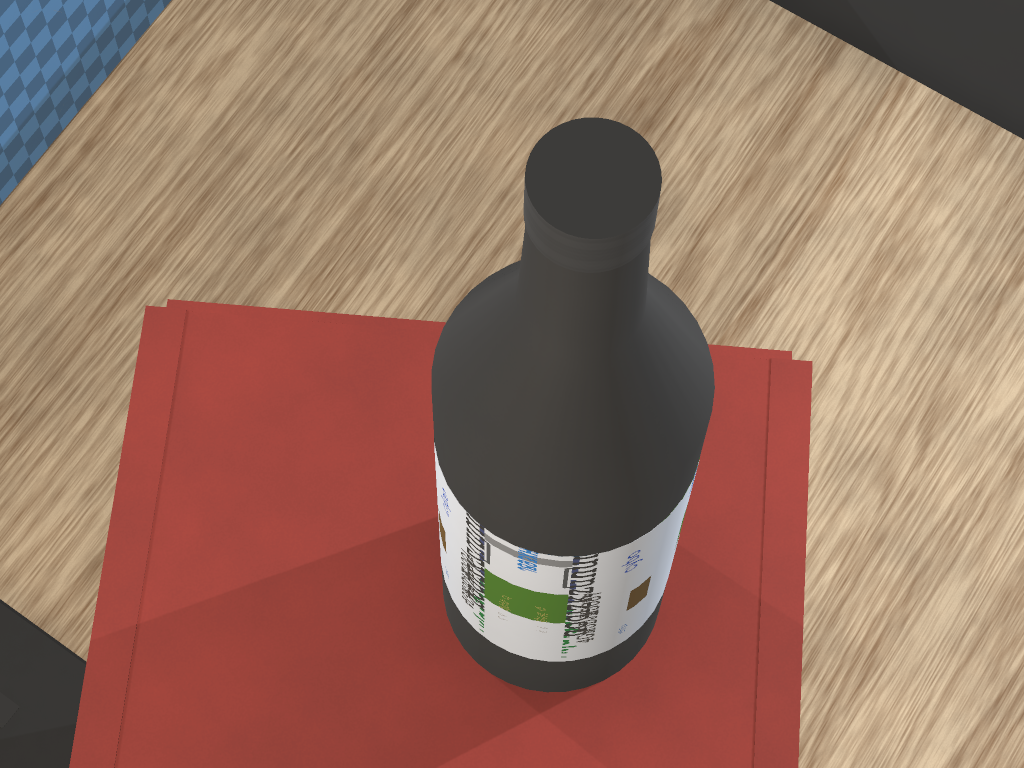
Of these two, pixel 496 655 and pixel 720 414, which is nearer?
pixel 496 655

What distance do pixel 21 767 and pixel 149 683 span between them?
22.58 inches

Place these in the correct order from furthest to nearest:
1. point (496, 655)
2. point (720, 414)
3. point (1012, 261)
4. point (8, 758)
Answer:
point (1012, 261), point (8, 758), point (720, 414), point (496, 655)

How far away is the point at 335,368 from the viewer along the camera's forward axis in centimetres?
78.0

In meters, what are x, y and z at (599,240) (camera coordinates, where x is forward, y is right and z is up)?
(0.467, 0.019, 0.031)

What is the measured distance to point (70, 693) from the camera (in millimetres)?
1287

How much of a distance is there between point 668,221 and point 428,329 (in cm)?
65.9

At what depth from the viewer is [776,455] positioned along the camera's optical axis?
0.77 meters

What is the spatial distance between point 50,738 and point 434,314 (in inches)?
14.14

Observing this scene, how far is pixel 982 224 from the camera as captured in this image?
4.685 ft

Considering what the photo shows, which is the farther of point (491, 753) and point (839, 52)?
point (839, 52)

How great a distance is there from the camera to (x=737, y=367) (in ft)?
2.57

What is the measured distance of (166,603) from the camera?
74.6 centimetres

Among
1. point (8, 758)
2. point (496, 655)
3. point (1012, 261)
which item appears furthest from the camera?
point (1012, 261)

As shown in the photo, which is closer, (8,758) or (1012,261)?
(8,758)

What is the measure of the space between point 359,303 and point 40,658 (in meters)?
0.30

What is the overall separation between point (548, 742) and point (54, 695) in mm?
630

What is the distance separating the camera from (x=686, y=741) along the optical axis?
0.73 m

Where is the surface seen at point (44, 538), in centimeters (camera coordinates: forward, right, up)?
(133.7, -28.9, -9.6)

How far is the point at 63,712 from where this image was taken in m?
1.28

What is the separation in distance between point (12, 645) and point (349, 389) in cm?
59.5

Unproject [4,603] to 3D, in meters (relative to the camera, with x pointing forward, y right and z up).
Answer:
(1.309, -0.308, -0.133)

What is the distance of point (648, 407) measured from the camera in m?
0.55
